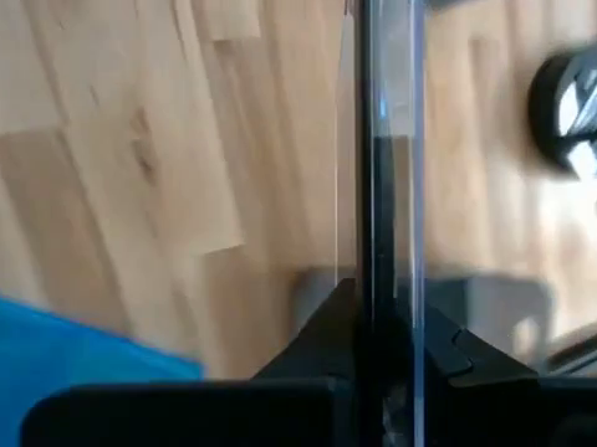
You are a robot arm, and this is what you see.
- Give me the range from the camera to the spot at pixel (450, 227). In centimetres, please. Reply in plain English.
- The depth of the spot at pixel (450, 227) is 35.1 centimetres.
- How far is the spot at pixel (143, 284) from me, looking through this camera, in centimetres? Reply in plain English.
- In this image, the depth of the spot at pixel (143, 284) is roughly 28.3 centimetres.
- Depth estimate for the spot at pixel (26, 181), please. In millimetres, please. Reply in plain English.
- The range from the camera to the spot at pixel (26, 181) is 256 millimetres.
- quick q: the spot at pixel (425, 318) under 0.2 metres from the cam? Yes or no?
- yes
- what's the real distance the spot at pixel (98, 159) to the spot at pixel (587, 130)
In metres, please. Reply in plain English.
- Between the spot at pixel (98, 159) and the spot at pixel (587, 130), the distance is 0.399 metres.
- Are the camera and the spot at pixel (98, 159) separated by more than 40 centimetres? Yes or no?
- no
